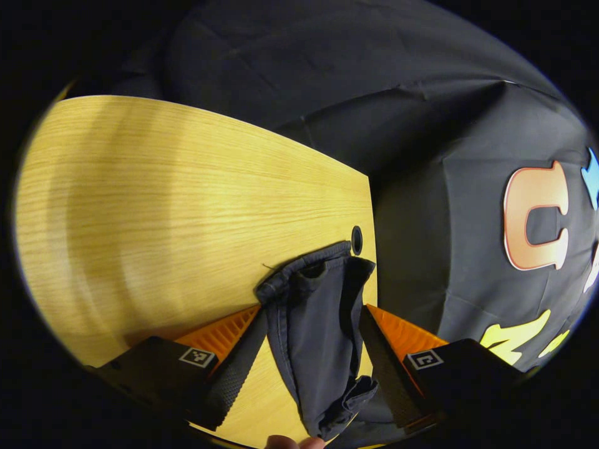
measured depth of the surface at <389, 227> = 43.8 centimetres.
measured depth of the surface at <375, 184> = 45.2 centimetres.
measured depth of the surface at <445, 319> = 34.2 centimetres.
